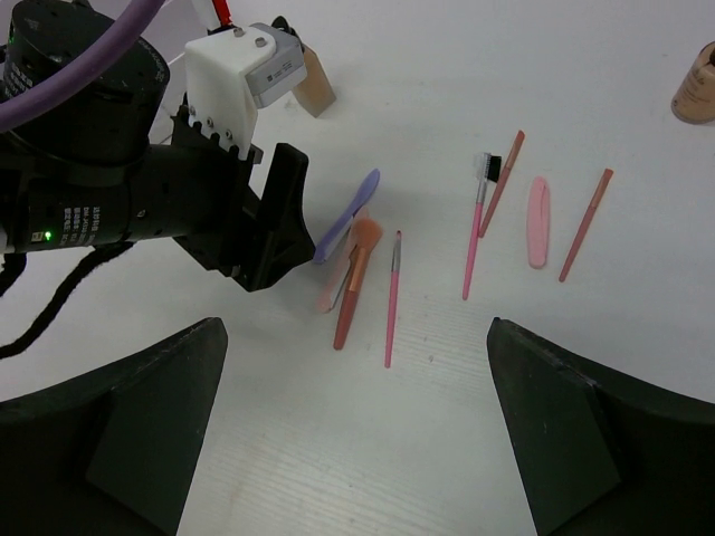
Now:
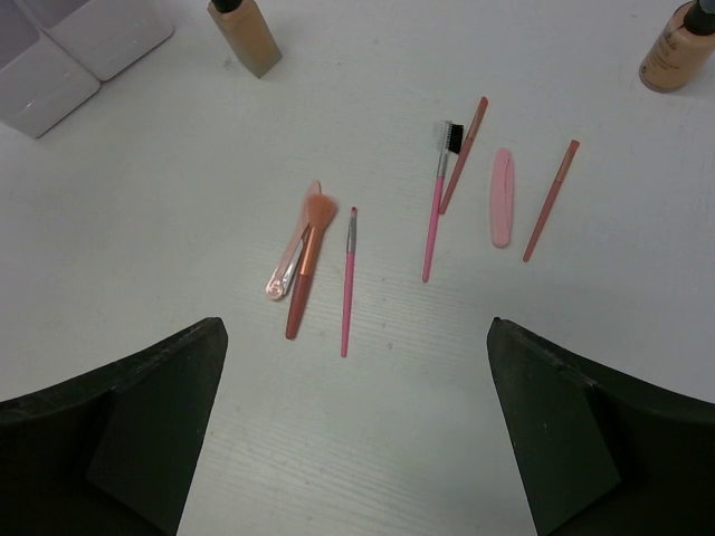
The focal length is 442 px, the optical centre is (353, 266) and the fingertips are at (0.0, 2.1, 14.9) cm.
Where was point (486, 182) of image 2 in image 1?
[523, 208]
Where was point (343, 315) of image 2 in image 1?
[387, 329]
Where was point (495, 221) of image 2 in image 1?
[532, 244]
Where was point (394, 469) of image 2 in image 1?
[434, 476]
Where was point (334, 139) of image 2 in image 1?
[381, 169]
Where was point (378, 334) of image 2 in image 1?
[420, 347]
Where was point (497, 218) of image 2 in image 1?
[534, 241]
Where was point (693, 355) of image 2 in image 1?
out of view
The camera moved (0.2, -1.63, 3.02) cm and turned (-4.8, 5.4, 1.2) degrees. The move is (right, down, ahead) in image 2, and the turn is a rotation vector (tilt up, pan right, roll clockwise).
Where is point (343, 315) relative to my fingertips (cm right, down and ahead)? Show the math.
Same point in image 1: (387, 329)
Lens distortion: small
With the camera's turn undone = (387, 329) rotated by (4.8, -5.4, -1.2) degrees = (346, 291)
Disparity in y = 291 − 315 = -24 px
Pixels from centre = 291 − 266 = 25 px
Depth = (focal length × move down − pixels from centre × move ahead) / disparity = (442 × (-1.63) − 25 × 3.02) / (-24) = (-720.46 − 75.5) / (-24) = -795.96 / (-24) = 33.2 cm
Right of the camera = (x − centre x) × depth / focal length = (343 − 353) × 33.2 / 442 = -0.8 cm
Down from the camera = (y − centre y) × depth / focal length = (315 − 266) × 33.2 / 442 = 3.7 cm
Offset = (right, down, depth) − fingertips = (-0.8, 3.7, 33.2) − (0.0, 2.1, 14.9) = (-0.8, 1.6, 18.3) cm
Between the fingers? no
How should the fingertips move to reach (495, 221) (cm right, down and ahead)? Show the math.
Same point in image 1: (532, 244)
Lens distortion: small
With the camera's turn undone = (532, 244) rotated by (4.8, -5.4, -1.2) degrees = (485, 205)
Disparity in y = 205 − 221 = -16 px
Pixels from centre = 205 − 266 = -61 px
Depth = (focal length × move down − pixels from centre × move ahead) / disparity = (442 × (-1.63) − (-61) × 3.02) / (-16) = (-720.46 − (-184.22)) / (-16) = -536.24 / (-16) = 33.5 cm
Right of the camera = (x − centre x) × depth / focal length = (495 − 353) × 33.5 / 442 = 10.8 cm
Down from the camera = (y − centre y) × depth / focal length = (221 − 266) × 33.5 / 442 = -3.4 cm
Offset = (right, down, depth) − fingertips = (10.8, -3.4, 33.5) − (0.0, 2.1, 14.9) = (10.8, -5.5, 18.6) cm
Between the fingers? no
